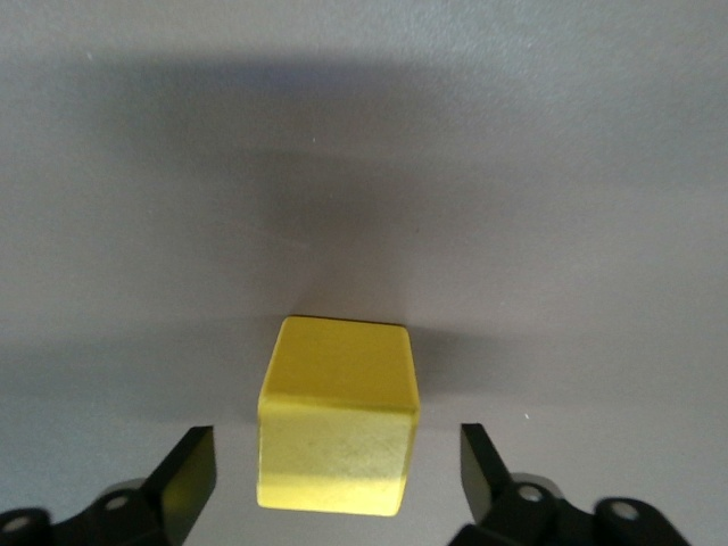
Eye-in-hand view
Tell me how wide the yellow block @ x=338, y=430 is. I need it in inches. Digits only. 2.0
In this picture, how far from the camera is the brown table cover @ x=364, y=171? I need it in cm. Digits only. 15.1
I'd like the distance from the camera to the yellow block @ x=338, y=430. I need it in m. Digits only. 0.136
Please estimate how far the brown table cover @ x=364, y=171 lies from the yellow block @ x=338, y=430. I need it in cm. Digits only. 8.5
